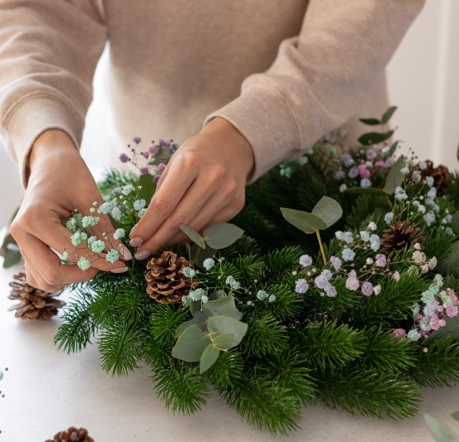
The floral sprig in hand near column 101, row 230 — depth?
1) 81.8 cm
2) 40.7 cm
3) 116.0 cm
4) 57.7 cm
1
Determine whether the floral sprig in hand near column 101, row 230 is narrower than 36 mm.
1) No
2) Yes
1
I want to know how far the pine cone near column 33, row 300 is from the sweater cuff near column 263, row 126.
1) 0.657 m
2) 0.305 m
2
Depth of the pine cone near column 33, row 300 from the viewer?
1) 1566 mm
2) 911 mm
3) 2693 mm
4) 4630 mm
2
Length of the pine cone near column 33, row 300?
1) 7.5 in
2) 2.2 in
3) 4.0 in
2
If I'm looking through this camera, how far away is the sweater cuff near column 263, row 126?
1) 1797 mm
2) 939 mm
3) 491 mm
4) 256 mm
2
